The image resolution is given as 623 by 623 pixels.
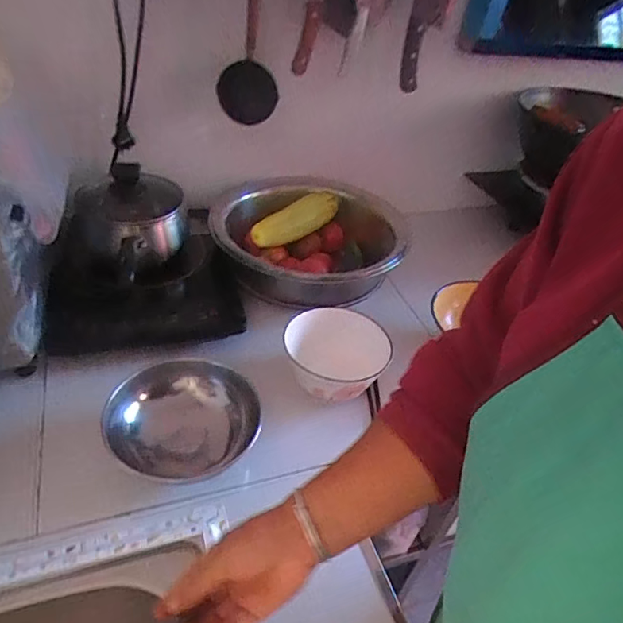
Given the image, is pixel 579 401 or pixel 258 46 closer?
pixel 579 401

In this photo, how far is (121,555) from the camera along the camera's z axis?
502 millimetres

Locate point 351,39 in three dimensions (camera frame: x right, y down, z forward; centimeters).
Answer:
(6.5, -44.5, 82.2)

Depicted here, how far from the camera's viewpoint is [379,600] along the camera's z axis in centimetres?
52.3

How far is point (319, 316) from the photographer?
2.405 ft

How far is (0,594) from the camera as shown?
1.512ft

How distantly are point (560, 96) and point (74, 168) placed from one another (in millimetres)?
982

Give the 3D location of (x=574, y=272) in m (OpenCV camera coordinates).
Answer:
(0.121, -0.018, 0.229)

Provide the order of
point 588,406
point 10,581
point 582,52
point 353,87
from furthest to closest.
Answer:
point 582,52 > point 353,87 > point 10,581 > point 588,406

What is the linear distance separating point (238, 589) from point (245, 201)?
0.727 m

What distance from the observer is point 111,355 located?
72.0cm

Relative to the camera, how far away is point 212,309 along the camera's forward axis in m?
0.779

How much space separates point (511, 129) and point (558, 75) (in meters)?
0.129

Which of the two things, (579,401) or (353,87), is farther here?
(353,87)

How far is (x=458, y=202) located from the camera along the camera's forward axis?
47.76 inches

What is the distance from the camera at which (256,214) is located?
95.4 centimetres

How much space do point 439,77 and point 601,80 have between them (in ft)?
1.284

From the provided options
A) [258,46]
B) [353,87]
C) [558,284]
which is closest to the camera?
[558,284]

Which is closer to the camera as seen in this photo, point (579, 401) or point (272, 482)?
point (579, 401)

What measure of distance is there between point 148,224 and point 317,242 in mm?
353

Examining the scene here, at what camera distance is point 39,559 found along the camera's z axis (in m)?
0.492

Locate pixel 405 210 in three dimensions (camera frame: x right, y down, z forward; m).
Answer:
(0.224, -0.241, 1.185)

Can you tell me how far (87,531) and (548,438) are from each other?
516mm
